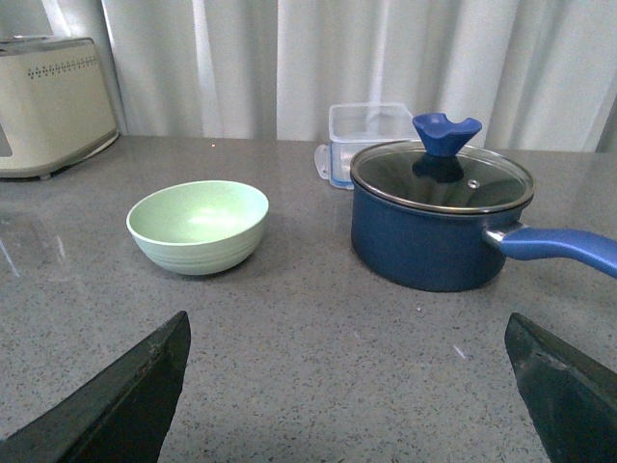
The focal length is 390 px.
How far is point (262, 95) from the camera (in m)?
0.710
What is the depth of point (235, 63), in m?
0.664
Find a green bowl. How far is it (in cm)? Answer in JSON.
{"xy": [197, 227], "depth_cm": 41.6}
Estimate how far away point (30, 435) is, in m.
0.060
